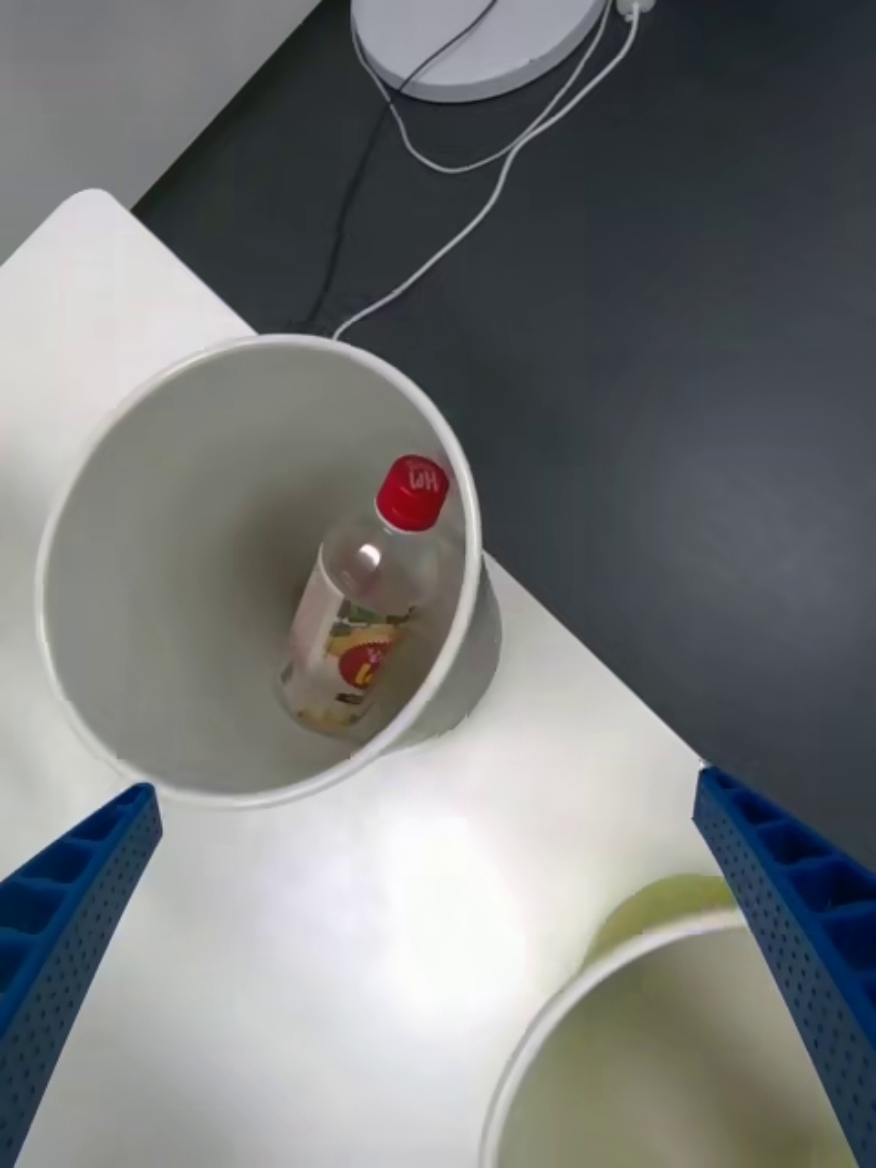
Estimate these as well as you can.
Operator: If you set the bottle next to the red cap located at (411, 493) on a table, which would be smaller?
Robot: the red cap
Operator: Hey, how would you shift the bottle located at (360, 594) so it ends up where the red cap located at (411, 493) is? Use the camera's left/right, up/down and forward/back.
Robot: right by 2.7 cm; up by 4.7 cm; back by 3.5 cm
